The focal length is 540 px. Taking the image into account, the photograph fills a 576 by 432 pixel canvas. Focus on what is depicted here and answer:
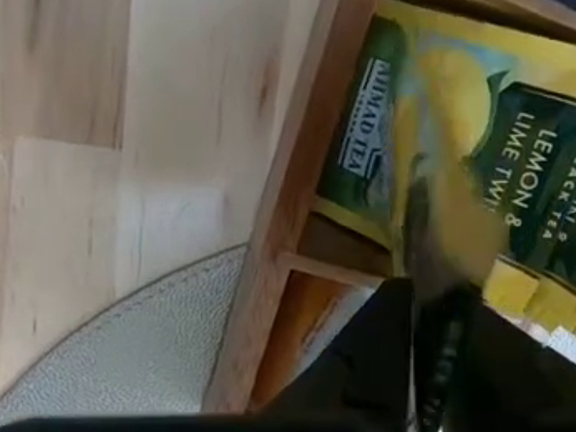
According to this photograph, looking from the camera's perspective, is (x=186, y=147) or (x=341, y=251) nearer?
(x=341, y=251)

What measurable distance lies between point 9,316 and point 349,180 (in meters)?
0.123

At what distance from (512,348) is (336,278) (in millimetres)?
70

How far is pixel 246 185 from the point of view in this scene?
0.586ft

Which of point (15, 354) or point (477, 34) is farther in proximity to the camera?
point (15, 354)

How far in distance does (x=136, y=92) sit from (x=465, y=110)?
97mm

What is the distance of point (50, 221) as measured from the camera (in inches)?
7.05

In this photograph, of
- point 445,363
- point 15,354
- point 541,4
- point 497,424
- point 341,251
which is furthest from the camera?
point 15,354

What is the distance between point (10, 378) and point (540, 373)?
18.3 cm

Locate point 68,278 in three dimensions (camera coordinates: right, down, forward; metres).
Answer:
(-0.069, 0.020, 0.185)

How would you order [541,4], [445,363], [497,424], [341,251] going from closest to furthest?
[497,424], [445,363], [541,4], [341,251]

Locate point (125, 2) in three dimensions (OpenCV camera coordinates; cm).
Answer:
(-4.5, -6.0, 16.0)

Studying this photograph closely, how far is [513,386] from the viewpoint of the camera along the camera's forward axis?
0.199 feet

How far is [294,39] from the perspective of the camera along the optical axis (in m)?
0.165

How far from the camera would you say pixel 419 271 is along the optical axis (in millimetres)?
100

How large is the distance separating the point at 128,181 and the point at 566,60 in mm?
130

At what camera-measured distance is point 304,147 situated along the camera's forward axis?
13.0 centimetres

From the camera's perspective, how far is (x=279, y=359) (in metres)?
0.157

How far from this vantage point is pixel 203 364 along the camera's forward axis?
0.197 metres

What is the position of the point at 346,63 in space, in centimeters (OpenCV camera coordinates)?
(1.4, -3.5, 12.4)

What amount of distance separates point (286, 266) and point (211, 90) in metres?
0.064

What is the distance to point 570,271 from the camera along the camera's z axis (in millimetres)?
121
